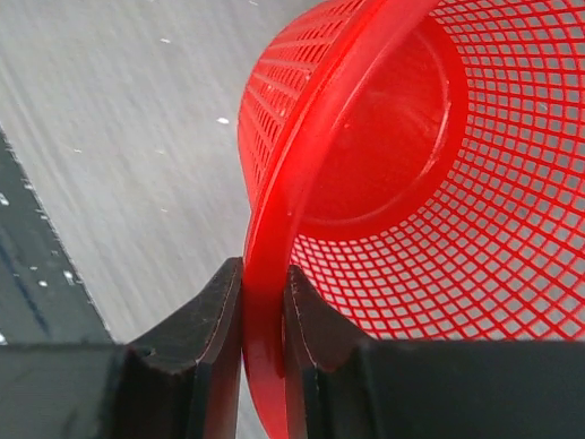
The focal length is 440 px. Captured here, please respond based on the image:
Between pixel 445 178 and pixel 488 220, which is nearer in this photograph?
pixel 488 220

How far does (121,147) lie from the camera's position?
38.2cm

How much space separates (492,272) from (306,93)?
200mm

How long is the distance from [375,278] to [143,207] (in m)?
0.224

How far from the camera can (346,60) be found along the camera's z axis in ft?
0.326

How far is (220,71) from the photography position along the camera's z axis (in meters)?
0.364

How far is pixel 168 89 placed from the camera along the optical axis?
1.211 feet

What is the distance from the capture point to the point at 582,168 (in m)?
0.229

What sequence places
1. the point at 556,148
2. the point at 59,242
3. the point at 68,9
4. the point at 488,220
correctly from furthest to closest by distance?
the point at 59,242, the point at 68,9, the point at 488,220, the point at 556,148

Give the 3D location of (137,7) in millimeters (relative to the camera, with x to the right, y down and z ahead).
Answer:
(-127, -174, 354)

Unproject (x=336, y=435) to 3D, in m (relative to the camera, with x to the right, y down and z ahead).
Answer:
(0.005, 0.024, 0.050)

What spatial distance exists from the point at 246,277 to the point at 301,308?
2.2 cm

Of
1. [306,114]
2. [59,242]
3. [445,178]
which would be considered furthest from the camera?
[59,242]

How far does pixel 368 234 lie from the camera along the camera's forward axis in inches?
12.23

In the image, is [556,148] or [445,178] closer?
[556,148]

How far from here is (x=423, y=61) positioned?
29.0cm

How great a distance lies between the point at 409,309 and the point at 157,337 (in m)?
0.204

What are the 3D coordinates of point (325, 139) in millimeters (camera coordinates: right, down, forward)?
(8, -19, 105)

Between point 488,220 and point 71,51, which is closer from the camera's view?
point 488,220

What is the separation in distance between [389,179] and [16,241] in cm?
34.7

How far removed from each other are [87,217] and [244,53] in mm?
205

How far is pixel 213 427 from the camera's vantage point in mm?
65

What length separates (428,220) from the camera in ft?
0.984
